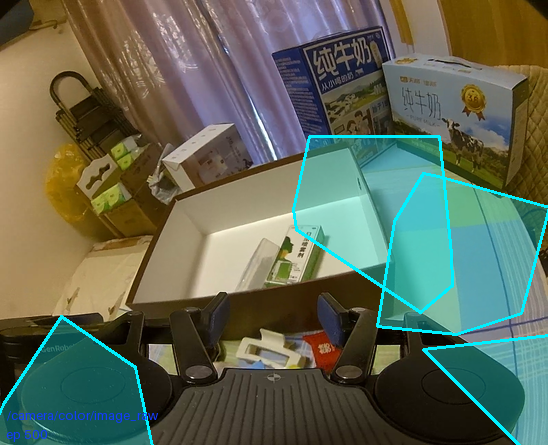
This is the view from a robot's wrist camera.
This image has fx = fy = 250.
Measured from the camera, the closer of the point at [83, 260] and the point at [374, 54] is the point at [374, 54].
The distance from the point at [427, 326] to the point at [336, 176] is 39 cm.
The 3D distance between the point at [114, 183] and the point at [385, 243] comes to 144 cm.
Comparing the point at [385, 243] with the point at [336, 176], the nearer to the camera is the point at [385, 243].
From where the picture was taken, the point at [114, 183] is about 121 cm away.
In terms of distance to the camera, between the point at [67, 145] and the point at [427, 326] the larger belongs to the point at [67, 145].
